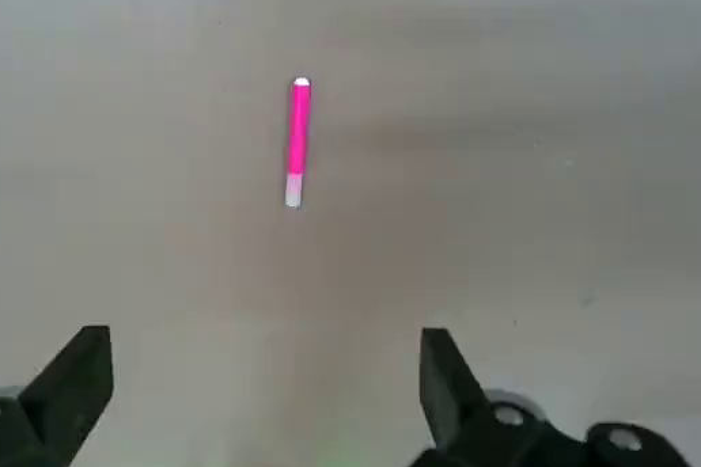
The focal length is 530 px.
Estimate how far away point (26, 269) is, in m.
0.578
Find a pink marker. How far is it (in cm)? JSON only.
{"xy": [299, 116], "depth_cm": 52.4}
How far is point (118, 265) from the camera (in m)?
0.580
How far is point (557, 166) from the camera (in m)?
0.557
